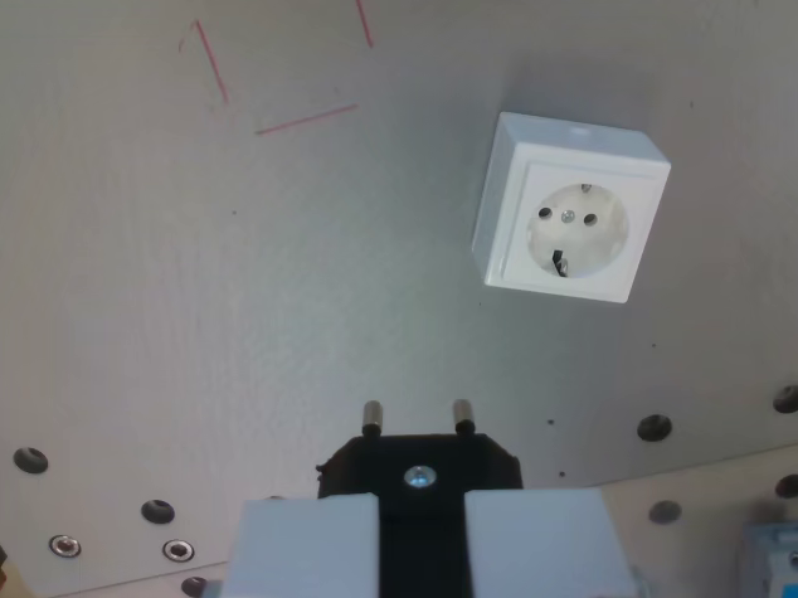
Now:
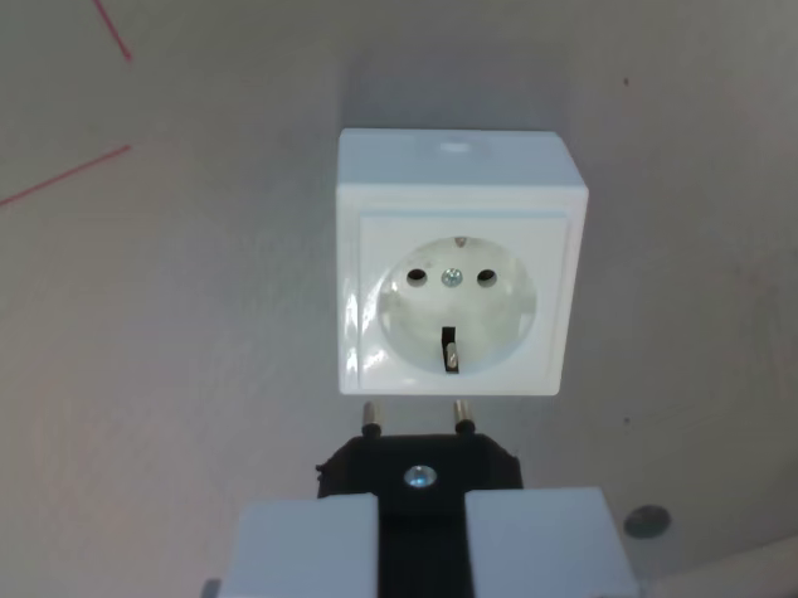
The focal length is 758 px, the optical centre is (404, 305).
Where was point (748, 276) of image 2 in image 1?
[753, 249]
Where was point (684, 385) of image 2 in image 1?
[698, 324]
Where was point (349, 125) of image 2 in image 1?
[504, 109]
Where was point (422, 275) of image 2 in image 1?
[548, 212]
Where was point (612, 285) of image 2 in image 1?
[660, 243]
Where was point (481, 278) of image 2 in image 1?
[586, 219]
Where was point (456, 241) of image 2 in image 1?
[582, 187]
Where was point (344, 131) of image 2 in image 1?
[502, 113]
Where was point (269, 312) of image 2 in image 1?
[421, 234]
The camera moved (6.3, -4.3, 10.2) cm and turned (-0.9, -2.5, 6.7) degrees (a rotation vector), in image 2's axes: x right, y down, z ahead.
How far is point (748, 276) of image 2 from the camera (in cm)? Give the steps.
Same point in image 1: (753, 249)
Lens distortion: small
Corrected for the turn = (753, 249) rotated by (0.9, 2.5, -6.7) degrees = (785, 192)
Parallax in y = 192 - 276 = -84 px
Pixels from centre = 192 - 305 = -113 px
Depth = (focal length × move down - pixels from centre × move ahead) / parallax = (758 × (-4.3) - (-113) × 10.2) / (-84) = (-3259.4 - (-1152.6)) / (-84) = -2106.8 / (-84) = 25.1 cm
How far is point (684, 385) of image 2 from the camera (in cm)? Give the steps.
Same point in image 1: (698, 324)
Lens distortion: small
Corrected for the turn = (698, 324) rotated by (0.9, 2.5, -6.7) degrees = (736, 275)
Parallax in y = 275 - 385 = -110 px
Pixels from centre = 275 - 305 = -30 px
Depth = (focal length × move down - pixels from centre × move ahead) / parallax = (758 × (-4.3) - (-30) × 10.2) / (-110) = (-3259.4 - (-306)) / (-110) = -2953.4 / (-110) = 26.8 cm
